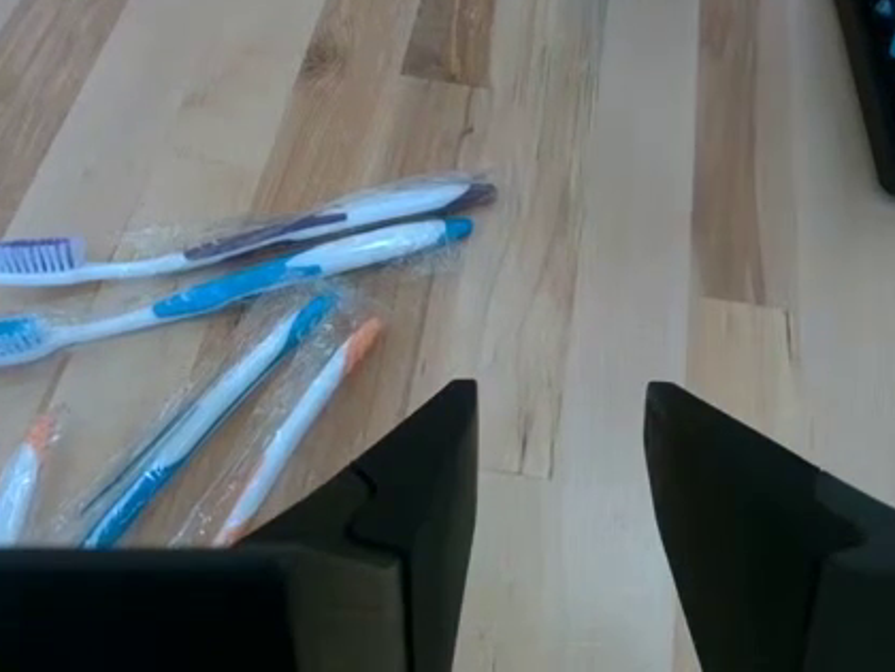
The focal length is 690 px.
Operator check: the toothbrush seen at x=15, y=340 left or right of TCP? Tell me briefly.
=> Confirmed: left.
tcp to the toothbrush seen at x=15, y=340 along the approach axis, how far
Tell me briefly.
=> Around 114 mm forward.
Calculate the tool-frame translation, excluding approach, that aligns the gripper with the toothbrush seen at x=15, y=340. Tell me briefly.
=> Move 173 mm left and 41 mm down.
